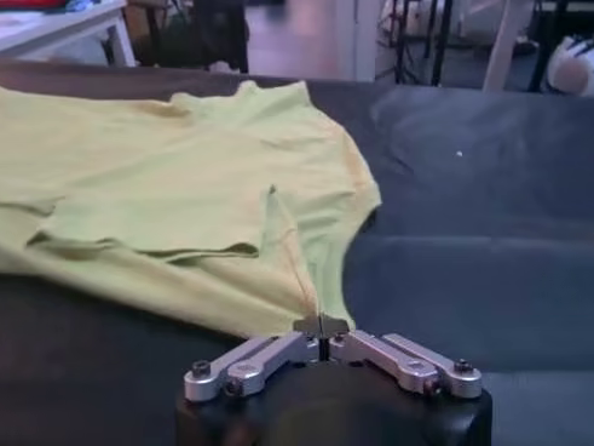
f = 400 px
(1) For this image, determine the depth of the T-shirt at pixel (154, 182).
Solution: Around 373 millimeters.
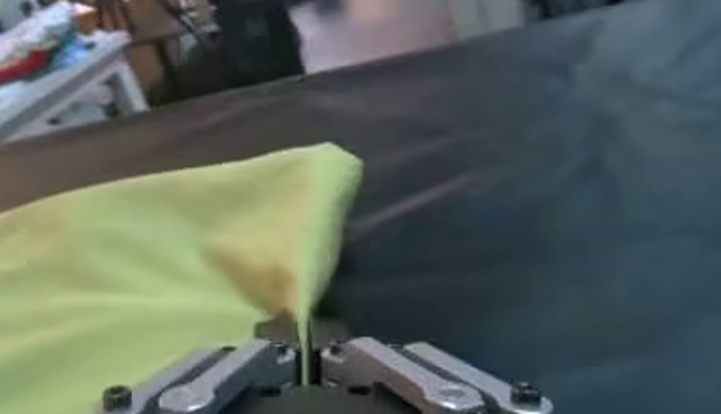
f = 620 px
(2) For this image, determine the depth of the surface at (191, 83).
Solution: Around 1910 millimeters.
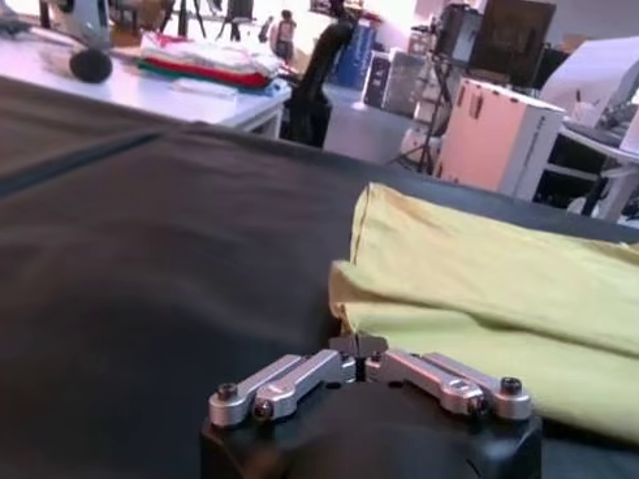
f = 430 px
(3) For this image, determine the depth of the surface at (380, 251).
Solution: Around 369 millimeters.
